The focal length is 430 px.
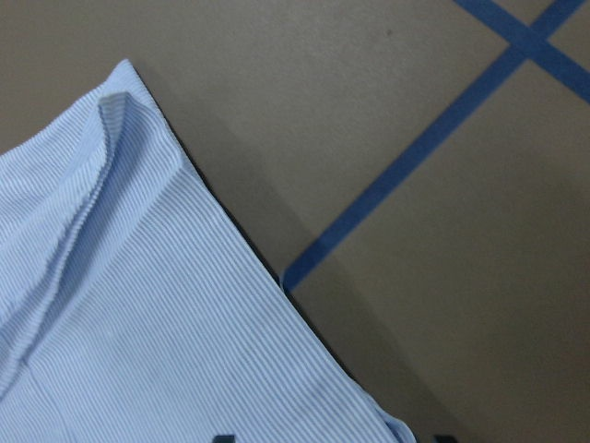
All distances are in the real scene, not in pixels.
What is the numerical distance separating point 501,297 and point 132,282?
188 mm

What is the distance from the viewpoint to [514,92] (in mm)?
188

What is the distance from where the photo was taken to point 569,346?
0.570 feet

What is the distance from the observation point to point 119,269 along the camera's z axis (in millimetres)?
243

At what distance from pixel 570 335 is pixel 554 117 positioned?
0.09m

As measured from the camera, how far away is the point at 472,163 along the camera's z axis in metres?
0.19

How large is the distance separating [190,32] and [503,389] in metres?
0.24

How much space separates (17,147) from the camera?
27.6cm

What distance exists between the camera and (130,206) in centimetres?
24.3

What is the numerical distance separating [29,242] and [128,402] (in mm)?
118

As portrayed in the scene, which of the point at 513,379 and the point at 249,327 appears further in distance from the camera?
the point at 249,327

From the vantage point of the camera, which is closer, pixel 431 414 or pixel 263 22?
pixel 431 414

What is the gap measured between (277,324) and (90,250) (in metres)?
0.12

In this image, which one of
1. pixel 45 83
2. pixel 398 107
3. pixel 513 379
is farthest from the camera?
pixel 45 83

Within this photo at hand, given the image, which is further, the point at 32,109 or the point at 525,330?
the point at 32,109

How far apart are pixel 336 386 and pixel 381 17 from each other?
17.9 cm

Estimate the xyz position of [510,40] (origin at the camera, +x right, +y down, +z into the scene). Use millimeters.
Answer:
(96, -81, 191)

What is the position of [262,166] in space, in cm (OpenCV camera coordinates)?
(-1.8, -2.8, 22.2)

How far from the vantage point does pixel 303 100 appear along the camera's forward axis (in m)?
0.22

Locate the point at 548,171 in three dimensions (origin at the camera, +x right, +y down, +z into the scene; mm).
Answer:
(108, -21, 182)

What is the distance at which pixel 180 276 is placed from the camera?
0.747ft

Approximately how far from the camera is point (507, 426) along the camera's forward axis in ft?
0.58

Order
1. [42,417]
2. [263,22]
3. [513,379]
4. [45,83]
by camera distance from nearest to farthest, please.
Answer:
[513,379] < [263,22] < [42,417] < [45,83]
